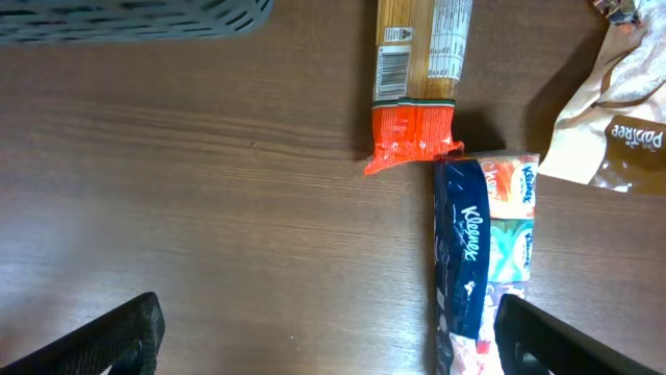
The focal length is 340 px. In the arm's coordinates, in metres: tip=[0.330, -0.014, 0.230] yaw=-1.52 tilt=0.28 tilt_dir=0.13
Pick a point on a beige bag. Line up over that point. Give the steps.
Beige bag: pixel (614, 124)
Going straight down, the gripper lands at: (336, 185)
Gap right in the picture ≈ 0.236 m
Gap up in the picture ≈ 0.060 m
Picture right, in the arm's axes = (cos(yaw), sin(yaw)) = (cos(-1.52), sin(-1.52)) = (0.051, -0.999)
Picture up, in the arm's axes = (-sin(yaw), cos(yaw)) = (0.999, 0.051)
Move = gap right × picture right + gap up × picture up = 0.236 × (0.051, -0.999) + 0.060 × (0.999, 0.051) = (0.072, -0.233) m
Goal = tip + move = (0.330, -0.014) + (0.072, -0.233) = (0.402, -0.247) m
Length of the move = √(0.072² + (-0.233)²) = 0.244 m
Lined up before the move (within 0.02 m)? 0.244 ≥ 0.02, so no
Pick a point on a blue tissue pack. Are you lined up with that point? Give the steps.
Blue tissue pack: pixel (484, 250)
Going straight down, the gripper lands at: (336, 185)
Gap right in the picture ≈ 0.120 m
Gap up in the picture ≈ -0.041 m
Picture right, in the arm's axes = (cos(yaw), sin(yaw)) = (cos(-1.52), sin(-1.52)) = (0.051, -0.999)
Picture up, in the arm's axes = (-sin(yaw), cos(yaw)) = (0.999, 0.051)
Move = gap right × picture right + gap up × picture up = 0.120 × (0.051, -0.999) + (-0.041) × (0.999, 0.051) = (-0.035, -0.122) m
Goal = tip + move = (0.330, -0.014) + (-0.035, -0.122) = (0.295, -0.136) m
Length of the move = √((-0.035)² + (-0.122)²) = 0.127 m
Lined up (within 0.02 m)? 0.127 ≥ 0.02, so no
